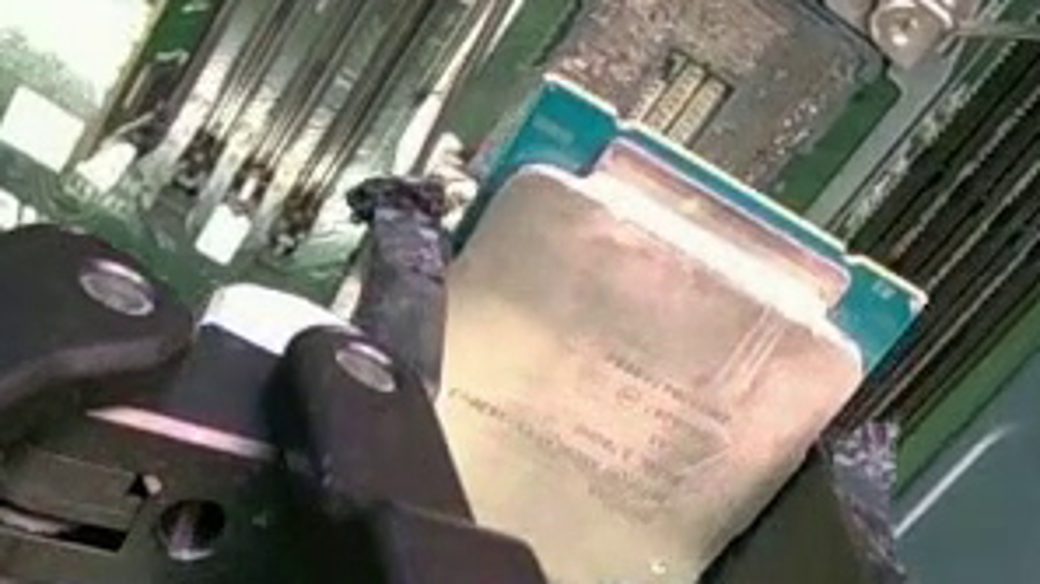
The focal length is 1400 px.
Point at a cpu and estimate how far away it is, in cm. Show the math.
Location: (653, 379)
Edges: (450, 264), (789, 468)
Span in pixels = sqrt((789 - 450)^2 + (468 - 264)^2) = 396 px
Real span ≈ 4.2 cm
Depth = focal length * real span / span in pixels = 1400 * 4.2 / 396 = 14.8 cm
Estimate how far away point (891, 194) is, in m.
0.260
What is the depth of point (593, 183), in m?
0.136
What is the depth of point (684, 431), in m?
0.146
